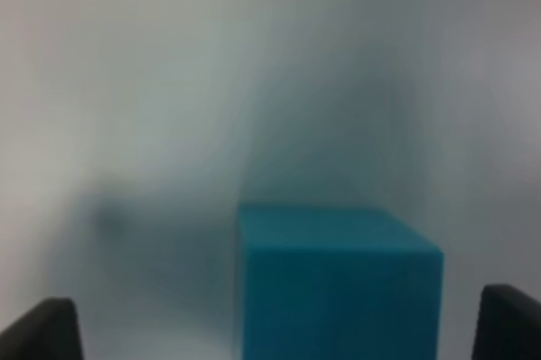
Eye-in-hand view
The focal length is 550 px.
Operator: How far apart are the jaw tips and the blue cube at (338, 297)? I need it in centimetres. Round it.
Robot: 2 centimeters
